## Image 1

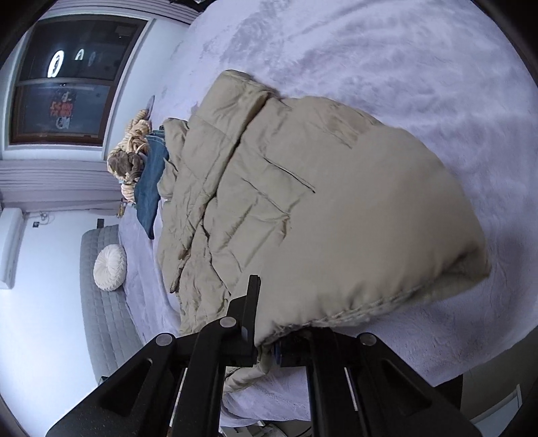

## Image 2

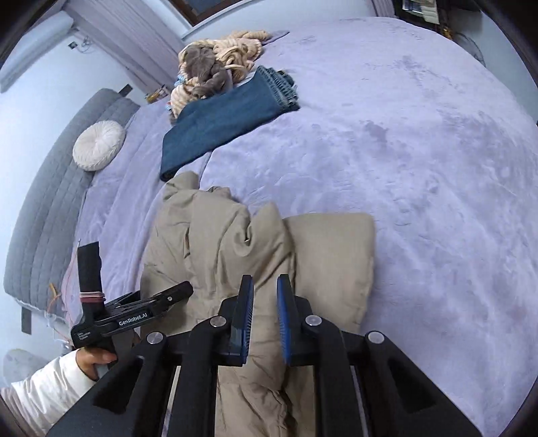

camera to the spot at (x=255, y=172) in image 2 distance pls 13.6 inches
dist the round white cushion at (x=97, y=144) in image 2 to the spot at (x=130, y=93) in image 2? 44.4 inches
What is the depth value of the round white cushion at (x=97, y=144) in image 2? 31.3 inches
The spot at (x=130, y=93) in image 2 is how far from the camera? 54.4 inches
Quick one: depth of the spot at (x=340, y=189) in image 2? 10.0 inches
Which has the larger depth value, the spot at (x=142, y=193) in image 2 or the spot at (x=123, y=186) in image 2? the spot at (x=123, y=186) in image 2
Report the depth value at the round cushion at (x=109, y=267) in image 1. 46.7 inches
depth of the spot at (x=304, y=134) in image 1 7.6 inches
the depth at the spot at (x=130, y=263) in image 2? 15.1 inches
